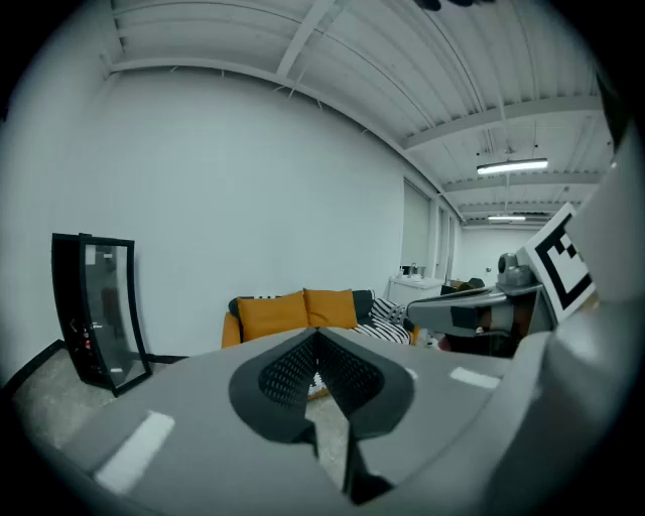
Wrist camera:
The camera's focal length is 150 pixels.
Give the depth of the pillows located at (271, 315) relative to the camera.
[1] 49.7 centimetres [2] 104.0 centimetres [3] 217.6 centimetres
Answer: 2
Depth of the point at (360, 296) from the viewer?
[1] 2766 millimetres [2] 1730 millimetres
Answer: 2
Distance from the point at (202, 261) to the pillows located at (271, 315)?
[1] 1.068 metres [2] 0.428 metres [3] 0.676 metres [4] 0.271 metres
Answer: 3
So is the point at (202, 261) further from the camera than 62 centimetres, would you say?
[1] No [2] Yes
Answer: 2
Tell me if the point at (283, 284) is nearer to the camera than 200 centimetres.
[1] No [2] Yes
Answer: 2
